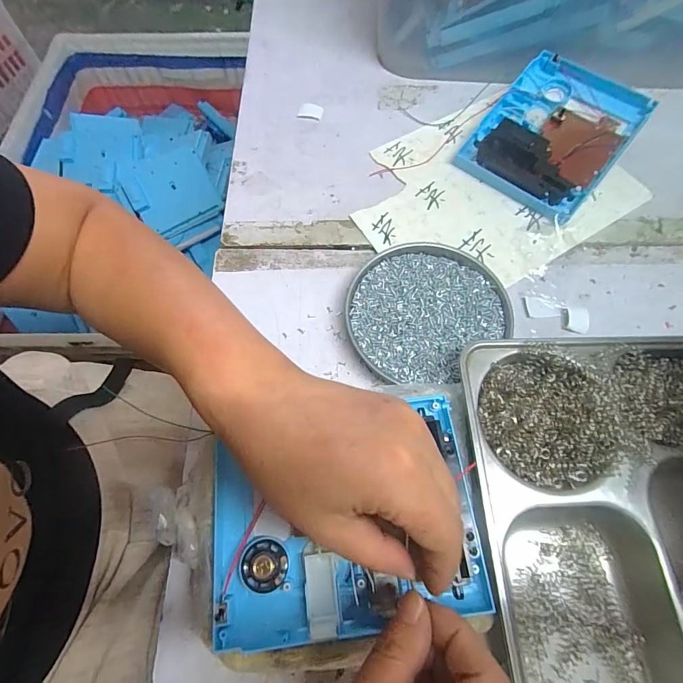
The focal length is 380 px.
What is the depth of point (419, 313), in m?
0.32
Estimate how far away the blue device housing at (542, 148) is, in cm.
39.5
